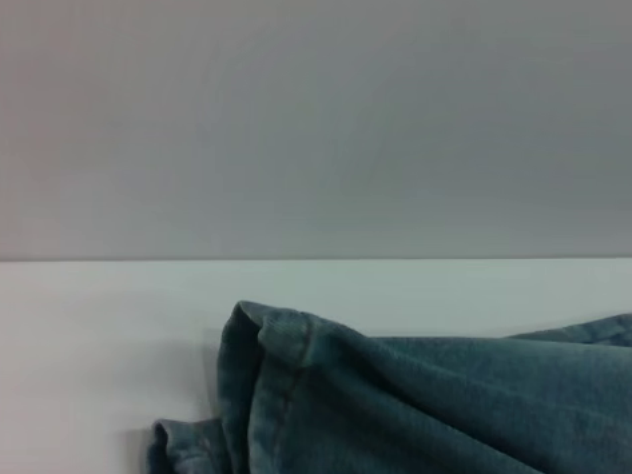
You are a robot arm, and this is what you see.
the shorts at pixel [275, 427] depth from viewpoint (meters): 0.303
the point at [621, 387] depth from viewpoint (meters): 0.380
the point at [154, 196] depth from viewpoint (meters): 0.318
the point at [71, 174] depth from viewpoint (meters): 0.296
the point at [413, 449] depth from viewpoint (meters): 0.312
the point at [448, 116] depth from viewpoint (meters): 0.329
